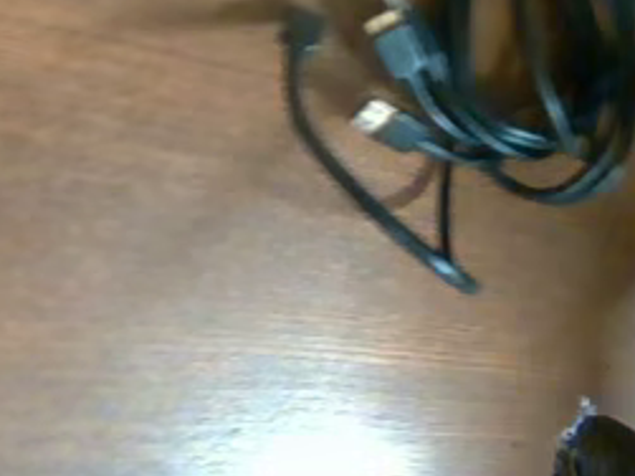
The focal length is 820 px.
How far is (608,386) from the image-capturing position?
429 mm

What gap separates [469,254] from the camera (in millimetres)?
373

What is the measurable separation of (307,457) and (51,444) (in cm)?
10.4

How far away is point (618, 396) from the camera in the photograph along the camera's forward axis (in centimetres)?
43.3

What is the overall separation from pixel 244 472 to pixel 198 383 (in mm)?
41

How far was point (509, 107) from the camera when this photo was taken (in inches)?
14.97

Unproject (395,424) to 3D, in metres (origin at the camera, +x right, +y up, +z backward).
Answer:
(0.030, -0.076, -0.357)

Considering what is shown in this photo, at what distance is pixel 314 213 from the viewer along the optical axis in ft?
1.076

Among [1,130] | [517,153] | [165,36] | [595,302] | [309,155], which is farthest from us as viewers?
[595,302]

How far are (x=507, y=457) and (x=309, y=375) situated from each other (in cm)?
11.6

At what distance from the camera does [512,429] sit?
0.395 m

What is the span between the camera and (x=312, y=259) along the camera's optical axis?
32.9cm

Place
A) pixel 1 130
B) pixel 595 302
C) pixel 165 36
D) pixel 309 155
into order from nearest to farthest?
pixel 1 130, pixel 165 36, pixel 309 155, pixel 595 302

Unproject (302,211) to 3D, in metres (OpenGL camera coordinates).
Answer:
(-0.007, 0.011, -0.324)

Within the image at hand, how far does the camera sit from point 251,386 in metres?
0.317

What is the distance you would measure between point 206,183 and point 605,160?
0.190 meters

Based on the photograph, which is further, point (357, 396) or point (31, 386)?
point (357, 396)

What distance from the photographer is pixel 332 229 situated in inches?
13.11

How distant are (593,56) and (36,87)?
0.834 feet

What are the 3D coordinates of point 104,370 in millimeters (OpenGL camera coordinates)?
(-75, -46, -284)

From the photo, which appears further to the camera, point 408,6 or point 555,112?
point 555,112

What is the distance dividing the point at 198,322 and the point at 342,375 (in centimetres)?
6.9

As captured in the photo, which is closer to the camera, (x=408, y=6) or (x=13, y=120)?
(x=13, y=120)
